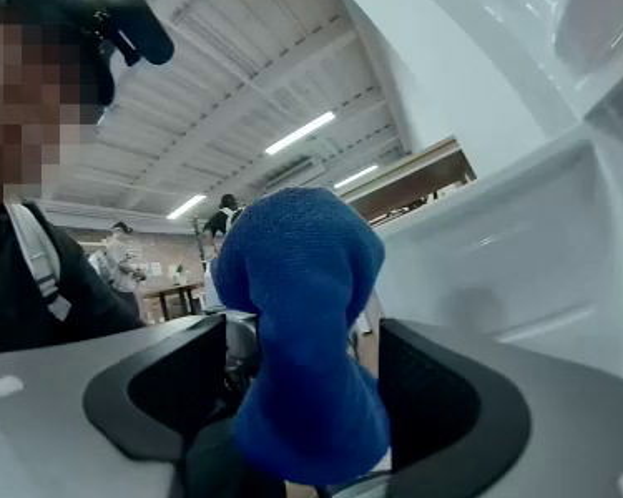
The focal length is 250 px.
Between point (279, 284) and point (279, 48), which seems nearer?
point (279, 284)

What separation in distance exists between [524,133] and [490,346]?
450 millimetres

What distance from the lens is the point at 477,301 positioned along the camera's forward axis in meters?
0.283

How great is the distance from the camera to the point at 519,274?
24.4 centimetres

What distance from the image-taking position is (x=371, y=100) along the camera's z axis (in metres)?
3.415

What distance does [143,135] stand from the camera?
9.421 ft

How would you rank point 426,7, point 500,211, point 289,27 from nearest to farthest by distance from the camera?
point 500,211, point 426,7, point 289,27

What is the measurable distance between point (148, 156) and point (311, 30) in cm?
304.1

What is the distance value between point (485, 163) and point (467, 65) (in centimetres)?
31.4

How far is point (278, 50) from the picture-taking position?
233.6 cm

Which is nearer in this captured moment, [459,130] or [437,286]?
[437,286]

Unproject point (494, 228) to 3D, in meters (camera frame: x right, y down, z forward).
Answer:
(0.204, -0.016, 0.248)

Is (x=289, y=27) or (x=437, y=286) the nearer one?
(x=437, y=286)

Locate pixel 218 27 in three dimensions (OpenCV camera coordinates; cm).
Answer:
(-94.1, -217.6, 181.2)

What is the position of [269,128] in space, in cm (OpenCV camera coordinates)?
(-64.7, -185.0, 355.6)

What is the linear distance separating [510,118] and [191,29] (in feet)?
9.218

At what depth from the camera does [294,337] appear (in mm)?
87

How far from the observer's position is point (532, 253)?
0.228m

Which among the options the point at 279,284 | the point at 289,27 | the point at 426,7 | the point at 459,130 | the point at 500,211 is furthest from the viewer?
the point at 289,27

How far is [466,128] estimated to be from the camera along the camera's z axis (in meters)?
0.603

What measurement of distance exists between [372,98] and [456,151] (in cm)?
300.6

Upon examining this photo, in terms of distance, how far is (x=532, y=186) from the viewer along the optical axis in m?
0.206

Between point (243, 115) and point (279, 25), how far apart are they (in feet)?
4.008
